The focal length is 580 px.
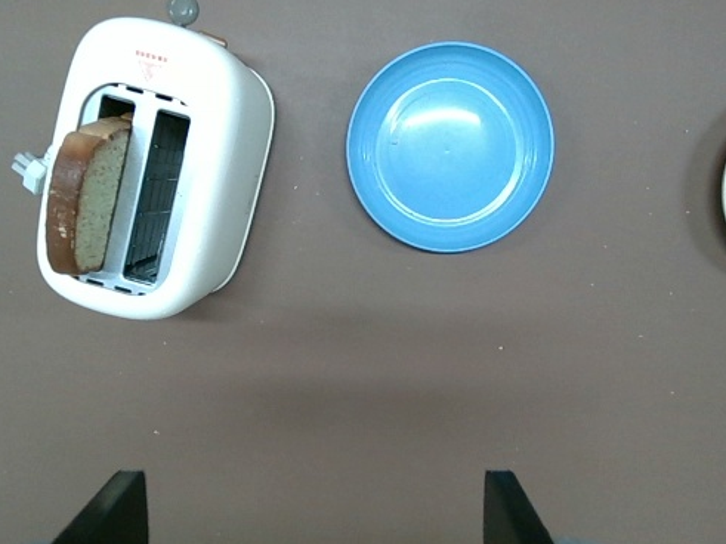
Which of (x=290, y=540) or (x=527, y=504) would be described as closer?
(x=527, y=504)

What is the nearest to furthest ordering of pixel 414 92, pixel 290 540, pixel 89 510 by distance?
pixel 89 510 → pixel 414 92 → pixel 290 540

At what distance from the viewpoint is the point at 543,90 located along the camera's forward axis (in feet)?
1.849

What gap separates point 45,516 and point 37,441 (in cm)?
9.0

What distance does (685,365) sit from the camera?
1.993 feet

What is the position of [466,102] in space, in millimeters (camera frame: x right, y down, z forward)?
(100, -164, 556)

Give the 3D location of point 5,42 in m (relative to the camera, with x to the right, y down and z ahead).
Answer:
(-0.354, -0.228, 0.554)

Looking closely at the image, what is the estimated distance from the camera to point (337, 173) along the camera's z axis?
57.6cm

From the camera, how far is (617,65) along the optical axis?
0.560 meters

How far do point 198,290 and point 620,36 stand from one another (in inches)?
18.26

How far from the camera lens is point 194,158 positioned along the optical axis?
1.357 ft

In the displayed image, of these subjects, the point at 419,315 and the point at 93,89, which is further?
the point at 419,315

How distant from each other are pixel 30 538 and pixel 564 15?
79.7cm

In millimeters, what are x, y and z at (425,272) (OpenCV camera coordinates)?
(64, 1, 591)

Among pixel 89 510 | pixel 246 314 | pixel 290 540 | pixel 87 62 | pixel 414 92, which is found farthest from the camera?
pixel 290 540

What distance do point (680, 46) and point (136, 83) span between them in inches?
19.81

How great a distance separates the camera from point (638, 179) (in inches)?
22.73

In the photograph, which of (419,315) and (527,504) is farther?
(419,315)

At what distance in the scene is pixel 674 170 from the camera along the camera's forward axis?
0.576 metres

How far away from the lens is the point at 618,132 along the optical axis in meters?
0.570

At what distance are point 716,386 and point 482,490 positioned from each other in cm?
27.1

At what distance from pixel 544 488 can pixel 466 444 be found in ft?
0.332

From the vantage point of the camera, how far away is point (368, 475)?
0.626m
